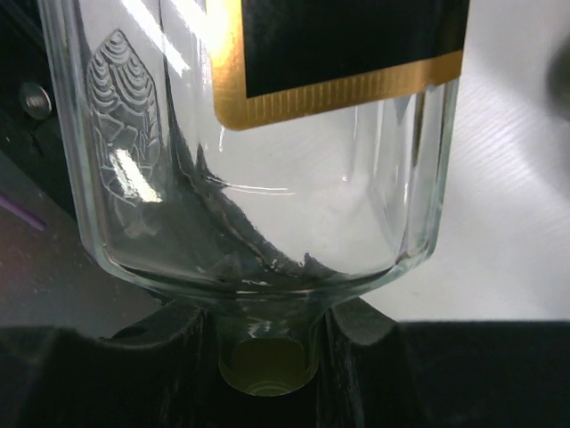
I want to know how far the point at 122,293 is from the camera. 0.379 m
The point at 485,301 or the point at 512,67: which one is nearer the camera? the point at 512,67
depth check: the point at 24,229 vs the point at 454,158, which is farther the point at 24,229
I need to know: is the point at 28,29 over 0.55 m from the camera? Yes or no? no
the camera and the point at 525,263 less than 0.61 m apart? Yes or no? yes
